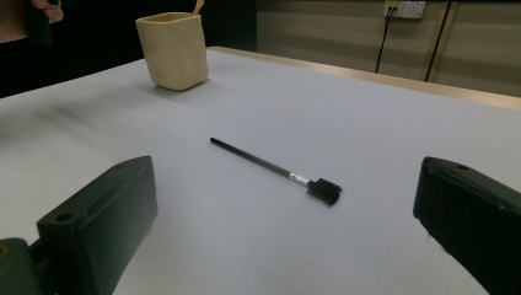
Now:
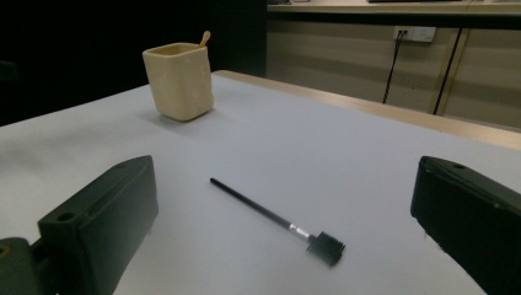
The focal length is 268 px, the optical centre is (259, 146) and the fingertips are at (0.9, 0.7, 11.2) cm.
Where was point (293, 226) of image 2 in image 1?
[293, 174]
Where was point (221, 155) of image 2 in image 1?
[219, 118]
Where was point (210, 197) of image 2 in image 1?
[211, 155]
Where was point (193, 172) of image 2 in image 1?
[192, 134]
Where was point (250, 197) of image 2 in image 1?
[249, 152]
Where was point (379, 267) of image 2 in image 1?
[373, 205]
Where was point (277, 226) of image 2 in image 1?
[277, 175]
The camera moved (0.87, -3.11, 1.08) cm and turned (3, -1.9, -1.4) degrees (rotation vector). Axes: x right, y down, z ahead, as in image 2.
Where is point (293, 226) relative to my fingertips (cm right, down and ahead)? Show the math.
In image 1: (293, 174)
Lens distortion: small
Corrected for the turn = (293, 174) rotated by (-3, 1.9, 1.4) degrees = (301, 189)
Disparity in y = 189 − 226 = -37 px
Pixels from centre = 189 − 146 = 43 px
Depth = (focal length × move down − pixels from centre × move ahead) / disparity = (268 × (-3.11) − 43 × 1.08) / (-37) = (-833.48 − 46.44) / (-37) = -879.92 / (-37) = 23.8 cm
Right of the camera = (x − centre x) × depth / focal length = (293 − 259) × 23.8 / 268 = 3.0 cm
Down from the camera = (y − centre y) × depth / focal length = (226 − 146) × 23.8 / 268 = 7.1 cm
Offset = (right, down, depth) − fingertips = (3.0, 7.1, 23.8) − (0.9, 0.7, 11.2) = (2.1, 6.4, 12.6) cm
Between the fingers? no
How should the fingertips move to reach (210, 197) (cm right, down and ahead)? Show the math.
In image 1: (211, 155)
Lens distortion: small
Corrected for the turn = (211, 155) rotated by (-3, 1.9, 1.4) degrees = (220, 168)
Disparity in y = 168 − 197 = -29 px
Pixels from centre = 168 − 146 = 22 px
Depth = (focal length × move down − pixels from centre × move ahead) / disparity = (268 × (-3.11) − 22 × 1.08) / (-29) = (-833.48 − 23.76) / (-29) = -857.24 / (-29) = 29.6 cm
Right of the camera = (x − centre x) × depth / focal length = (210 − 259) × 29.6 / 268 = -5.4 cm
Down from the camera = (y − centre y) × depth / focal length = (197 − 146) × 29.6 / 268 = 5.6 cm
Offset = (right, down, depth) − fingertips = (-5.4, 5.6, 29.6) − (0.9, 0.7, 11.2) = (-6.3, 4.9, 18.4) cm
Between the fingers? no
